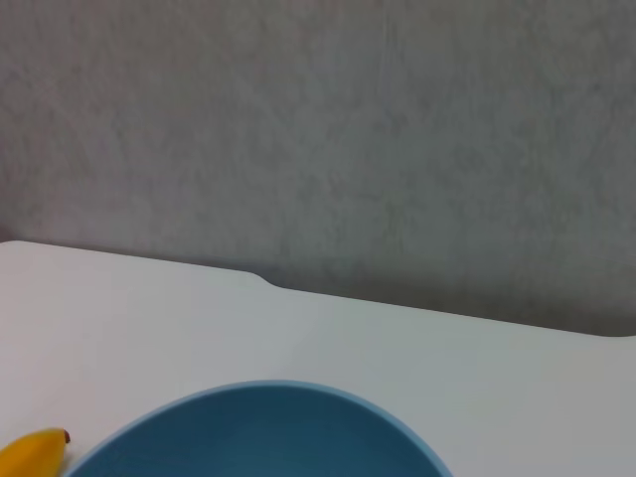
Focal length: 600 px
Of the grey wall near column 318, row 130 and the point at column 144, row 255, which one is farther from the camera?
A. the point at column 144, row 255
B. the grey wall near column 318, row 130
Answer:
A. the point at column 144, row 255
